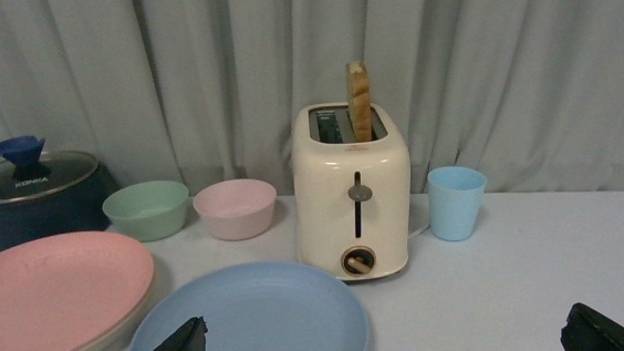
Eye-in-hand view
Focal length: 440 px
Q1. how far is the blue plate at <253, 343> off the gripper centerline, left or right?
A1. 8.6 centimetres left

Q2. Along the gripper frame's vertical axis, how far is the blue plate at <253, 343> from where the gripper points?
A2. 25.7 centimetres down

